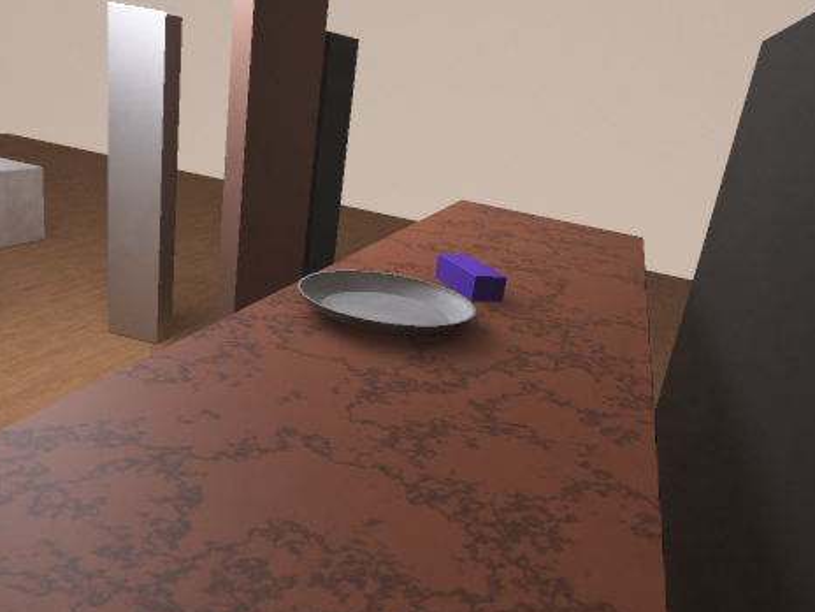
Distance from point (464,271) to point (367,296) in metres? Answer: Approximately 0.177 m
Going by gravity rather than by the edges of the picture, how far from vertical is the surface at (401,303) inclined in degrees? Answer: Approximately 88°
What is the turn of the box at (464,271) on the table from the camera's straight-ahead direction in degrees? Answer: Approximately 27°
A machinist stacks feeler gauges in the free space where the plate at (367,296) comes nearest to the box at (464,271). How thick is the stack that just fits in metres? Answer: Approximately 0.067 m
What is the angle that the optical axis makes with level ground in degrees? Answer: Approximately 16°
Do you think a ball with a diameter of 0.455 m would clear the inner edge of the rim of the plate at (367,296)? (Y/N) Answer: N
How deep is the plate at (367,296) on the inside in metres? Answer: Approximately 0.022 m
